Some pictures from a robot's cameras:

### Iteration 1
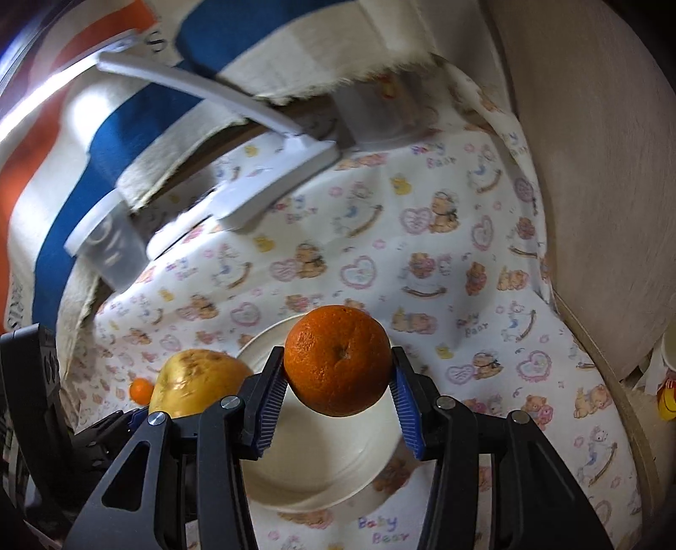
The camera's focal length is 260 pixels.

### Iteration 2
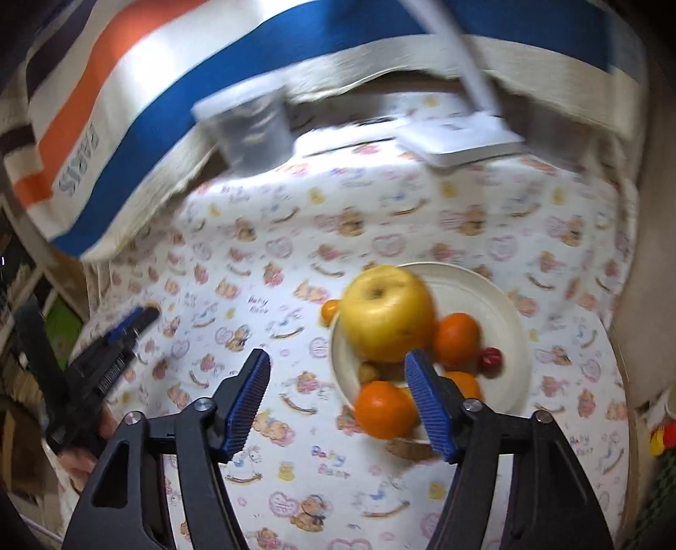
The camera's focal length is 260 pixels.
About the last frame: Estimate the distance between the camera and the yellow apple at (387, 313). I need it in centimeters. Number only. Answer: 19.4
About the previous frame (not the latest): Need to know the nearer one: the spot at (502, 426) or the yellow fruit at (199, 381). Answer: spot at (502, 426)
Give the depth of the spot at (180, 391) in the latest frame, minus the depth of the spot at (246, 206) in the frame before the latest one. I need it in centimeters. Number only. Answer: 6.2
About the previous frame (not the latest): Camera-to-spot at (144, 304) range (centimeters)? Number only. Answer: 24.4
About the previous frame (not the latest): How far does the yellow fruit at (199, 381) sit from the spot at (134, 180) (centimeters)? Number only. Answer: 22.3
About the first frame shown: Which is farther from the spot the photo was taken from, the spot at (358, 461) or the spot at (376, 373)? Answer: spot at (358, 461)
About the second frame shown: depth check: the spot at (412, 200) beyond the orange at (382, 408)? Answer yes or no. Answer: Yes
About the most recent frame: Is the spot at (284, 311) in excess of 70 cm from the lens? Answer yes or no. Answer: No
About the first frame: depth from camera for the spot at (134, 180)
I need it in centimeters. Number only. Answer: 19.5
